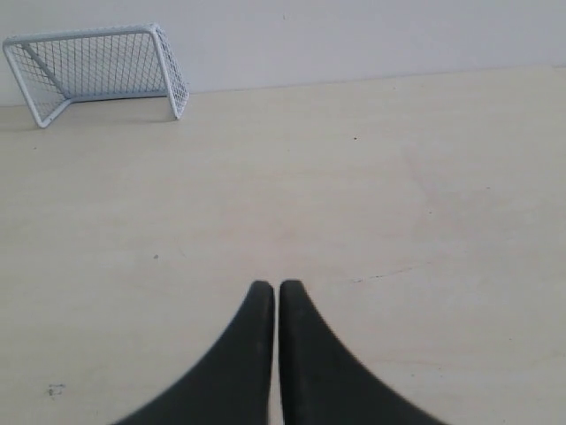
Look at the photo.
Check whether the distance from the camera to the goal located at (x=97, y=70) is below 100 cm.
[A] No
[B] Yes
B
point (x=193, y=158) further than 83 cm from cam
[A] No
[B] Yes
A
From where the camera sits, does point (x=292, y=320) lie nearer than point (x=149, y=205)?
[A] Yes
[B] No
A
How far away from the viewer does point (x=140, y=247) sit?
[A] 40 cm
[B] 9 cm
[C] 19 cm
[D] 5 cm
A
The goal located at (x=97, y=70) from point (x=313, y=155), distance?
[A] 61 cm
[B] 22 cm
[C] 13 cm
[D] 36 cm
D
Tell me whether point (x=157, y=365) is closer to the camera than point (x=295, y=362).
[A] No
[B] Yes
A
